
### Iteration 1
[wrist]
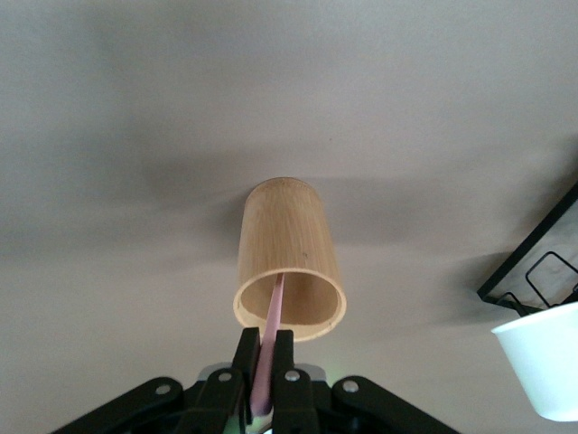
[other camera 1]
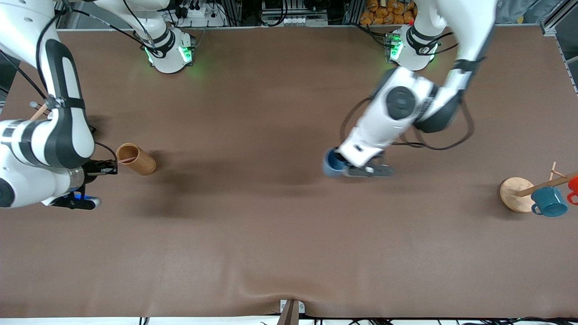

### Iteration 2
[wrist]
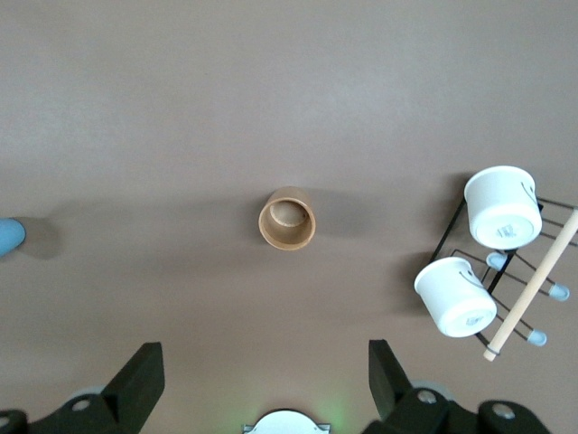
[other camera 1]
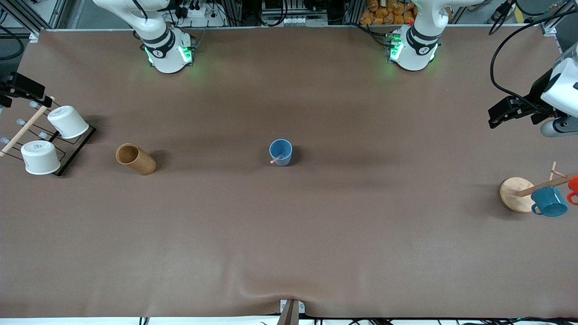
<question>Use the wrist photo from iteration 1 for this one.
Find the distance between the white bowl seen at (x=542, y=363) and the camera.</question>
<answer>It's 31.4 cm away.</answer>
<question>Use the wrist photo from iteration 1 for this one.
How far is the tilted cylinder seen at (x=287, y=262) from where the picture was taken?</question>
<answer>Looks like 23.3 cm.</answer>
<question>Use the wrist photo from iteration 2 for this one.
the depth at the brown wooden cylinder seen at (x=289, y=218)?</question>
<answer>The depth is 59.8 cm.</answer>
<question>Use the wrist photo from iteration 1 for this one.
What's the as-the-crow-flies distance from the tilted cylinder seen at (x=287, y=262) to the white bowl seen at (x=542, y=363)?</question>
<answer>26.4 cm or so.</answer>
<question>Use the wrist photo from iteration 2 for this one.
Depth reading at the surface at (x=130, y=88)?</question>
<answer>Approximately 58.7 cm.</answer>
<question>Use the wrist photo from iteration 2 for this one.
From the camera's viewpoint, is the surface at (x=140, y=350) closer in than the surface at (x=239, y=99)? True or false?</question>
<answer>true</answer>
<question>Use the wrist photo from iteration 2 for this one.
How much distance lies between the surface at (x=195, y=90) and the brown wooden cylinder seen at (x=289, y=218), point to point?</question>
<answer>26.8 cm or so.</answer>
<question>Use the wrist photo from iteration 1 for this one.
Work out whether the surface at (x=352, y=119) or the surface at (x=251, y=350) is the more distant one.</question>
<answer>The surface at (x=352, y=119) lies farther out.</answer>
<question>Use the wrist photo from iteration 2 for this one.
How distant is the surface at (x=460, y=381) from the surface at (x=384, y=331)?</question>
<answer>Straight line: 19.5 cm.</answer>
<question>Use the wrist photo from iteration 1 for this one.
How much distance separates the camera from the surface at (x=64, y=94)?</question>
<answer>About 27.9 cm from the camera.</answer>
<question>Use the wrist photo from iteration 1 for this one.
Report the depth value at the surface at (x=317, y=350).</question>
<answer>Approximately 49.8 cm.</answer>
